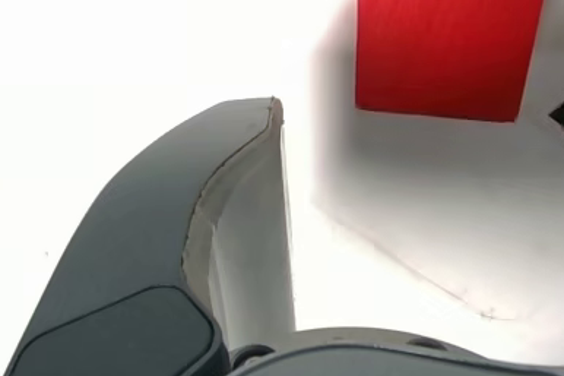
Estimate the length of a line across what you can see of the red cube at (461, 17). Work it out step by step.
Actual size ≈ 4.0 cm
Endpoints: (356, 8), (538, 24)
Size in pixels = sqrt((538 - 356)^2 + (24 - 8)^2) = 183 px
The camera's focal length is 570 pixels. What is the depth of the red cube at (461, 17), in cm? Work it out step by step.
Distance from the camera = focal length * actual size / size in pixels = 570 * 4.0 / 183 = 12.5 cm
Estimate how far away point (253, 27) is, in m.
0.184
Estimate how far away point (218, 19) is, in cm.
18.6
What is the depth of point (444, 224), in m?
0.207
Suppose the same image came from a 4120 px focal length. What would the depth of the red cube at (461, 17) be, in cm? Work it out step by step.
Distance from the camera = focal length * actual size / size in pixels = 4120 * 4.0 / 183 = 90.1 cm
